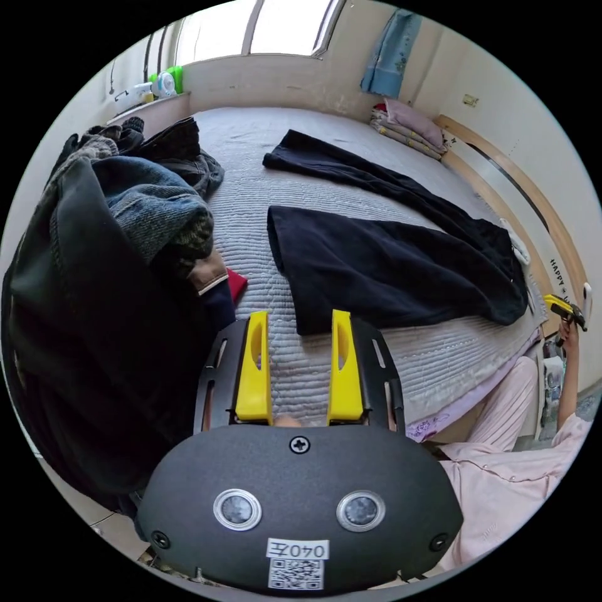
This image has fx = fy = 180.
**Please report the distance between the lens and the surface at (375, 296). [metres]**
It's about 0.234m away.

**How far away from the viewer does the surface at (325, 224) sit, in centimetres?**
About 26.8cm.

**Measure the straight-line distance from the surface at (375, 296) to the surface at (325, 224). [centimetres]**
It comes to 14.0cm.

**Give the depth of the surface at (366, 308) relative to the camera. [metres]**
Around 0.229m.

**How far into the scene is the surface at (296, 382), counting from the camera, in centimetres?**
That's 19.8cm.

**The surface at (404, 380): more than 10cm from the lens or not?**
yep

